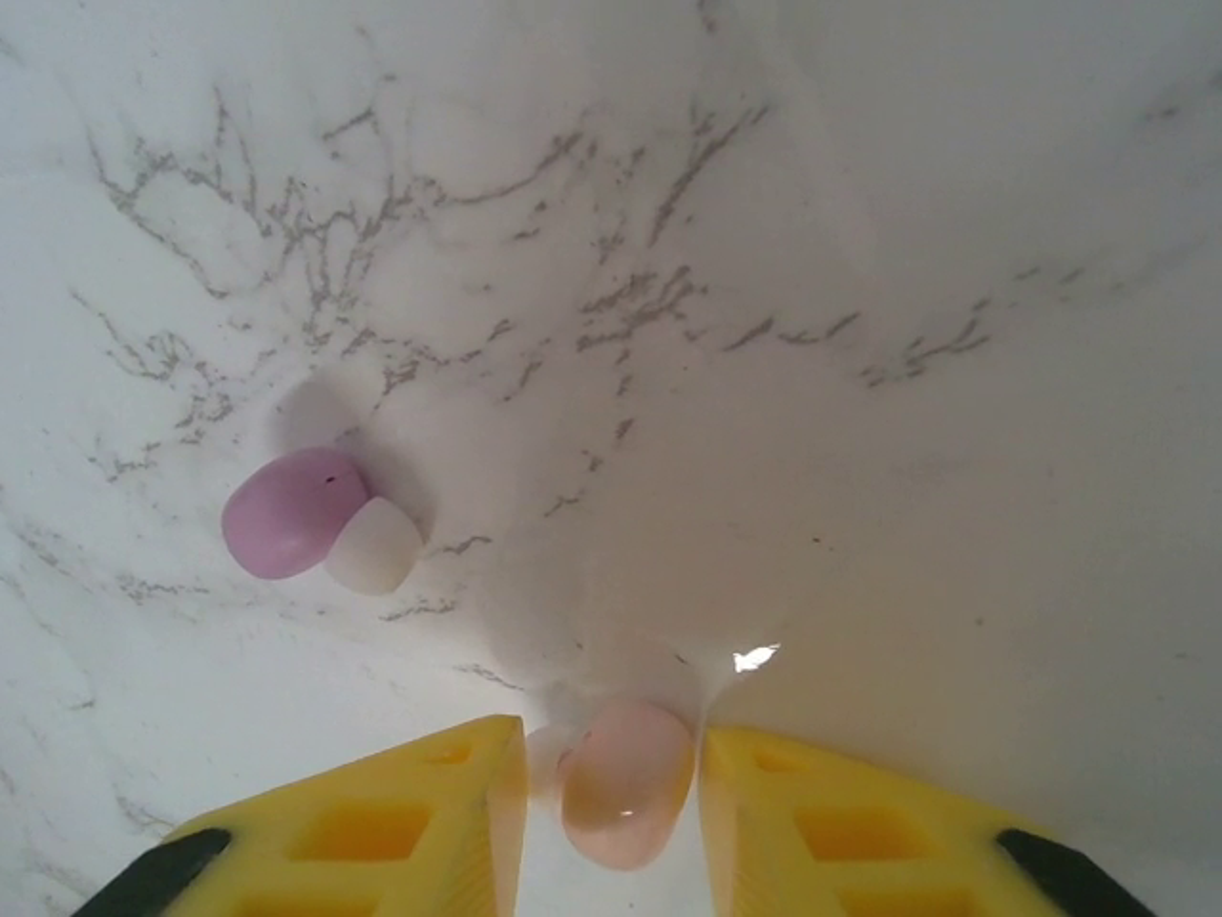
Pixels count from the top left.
Before I do anything, I need to know how wide the pale peach earbud at (627, 780) is. Measure in centimeters. Just the number.
Answer:
1.5
Give the depth of the purple earbud at (291, 511) relative to the camera. Measure in centimeters. Just the number.
Answer:
9.1
what's the real distance the pale peach earbud at (627, 780) to the purple earbud at (291, 511)
Measure in centimeters. Just the number.
Answer:
5.1
For this image, determine the depth of the pale peach earbud at (627, 780). Measure in centimeters. Just the number.
Answer:
8.7
